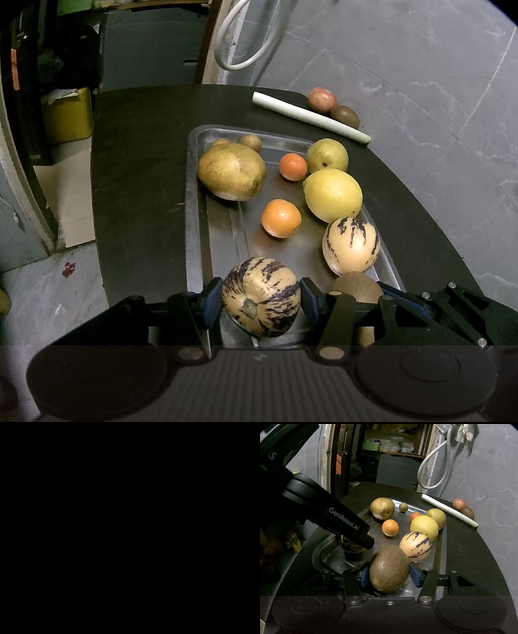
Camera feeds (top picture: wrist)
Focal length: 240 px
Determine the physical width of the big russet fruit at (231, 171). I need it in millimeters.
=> about 63 millimeters
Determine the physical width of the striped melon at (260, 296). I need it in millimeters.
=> about 50 millimeters
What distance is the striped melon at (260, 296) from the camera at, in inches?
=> about 5.2 inches
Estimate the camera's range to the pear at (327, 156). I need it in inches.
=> about 10.5 inches
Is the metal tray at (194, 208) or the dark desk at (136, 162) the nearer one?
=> the metal tray
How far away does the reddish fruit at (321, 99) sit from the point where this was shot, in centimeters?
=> about 45.2 centimeters
